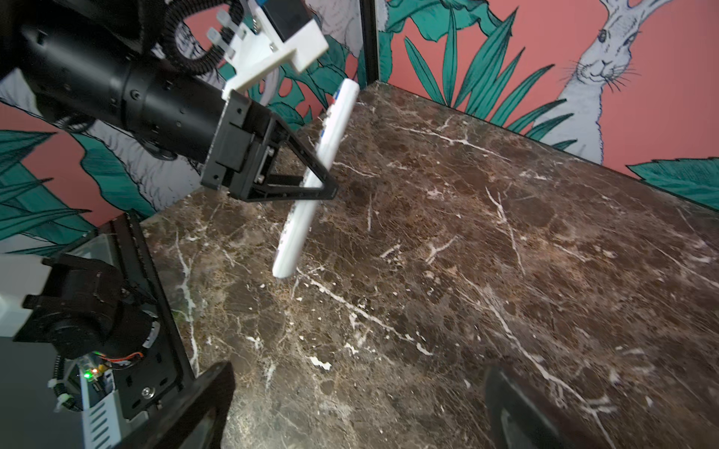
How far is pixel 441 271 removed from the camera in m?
0.38

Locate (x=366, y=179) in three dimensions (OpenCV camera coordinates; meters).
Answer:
(0.021, -0.101, 0.519)

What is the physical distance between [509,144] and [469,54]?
8.40 inches

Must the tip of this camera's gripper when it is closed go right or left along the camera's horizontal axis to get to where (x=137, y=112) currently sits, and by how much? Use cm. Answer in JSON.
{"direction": "left", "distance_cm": 15.0}

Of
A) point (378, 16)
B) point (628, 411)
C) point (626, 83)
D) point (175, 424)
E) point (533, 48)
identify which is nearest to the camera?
point (175, 424)

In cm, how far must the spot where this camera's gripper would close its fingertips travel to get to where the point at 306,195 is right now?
15.8

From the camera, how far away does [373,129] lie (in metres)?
0.62

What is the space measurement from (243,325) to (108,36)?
32.6 centimetres

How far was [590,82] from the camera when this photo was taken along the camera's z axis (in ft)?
1.44

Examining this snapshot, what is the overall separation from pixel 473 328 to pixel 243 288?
0.35 m

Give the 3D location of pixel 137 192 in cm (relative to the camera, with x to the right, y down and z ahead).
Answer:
(-48.7, -8.2, 55.8)

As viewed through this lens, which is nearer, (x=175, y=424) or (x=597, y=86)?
(x=175, y=424)

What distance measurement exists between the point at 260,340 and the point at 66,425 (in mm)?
259

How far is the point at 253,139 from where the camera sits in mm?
180

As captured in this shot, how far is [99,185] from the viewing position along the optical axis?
0.51 m

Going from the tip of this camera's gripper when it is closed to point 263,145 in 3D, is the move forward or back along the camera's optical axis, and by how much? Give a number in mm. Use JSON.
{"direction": "forward", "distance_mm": 88}

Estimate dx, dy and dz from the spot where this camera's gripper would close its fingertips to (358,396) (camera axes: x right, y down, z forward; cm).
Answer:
(0.4, 13.5, 21.1)

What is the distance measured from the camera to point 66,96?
0.16m

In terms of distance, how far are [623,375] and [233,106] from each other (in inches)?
18.15

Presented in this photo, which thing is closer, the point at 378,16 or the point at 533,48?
the point at 533,48

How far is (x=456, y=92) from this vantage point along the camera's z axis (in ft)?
2.07

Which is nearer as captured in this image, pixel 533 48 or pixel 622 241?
pixel 622 241

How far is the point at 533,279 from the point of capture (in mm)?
358

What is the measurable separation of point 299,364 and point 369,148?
432mm

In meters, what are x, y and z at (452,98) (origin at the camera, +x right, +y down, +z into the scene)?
(0.246, -0.323, 0.647)

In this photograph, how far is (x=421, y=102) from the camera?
25.94 inches

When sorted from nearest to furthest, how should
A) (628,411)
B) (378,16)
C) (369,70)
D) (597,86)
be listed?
(628,411) → (597,86) → (378,16) → (369,70)
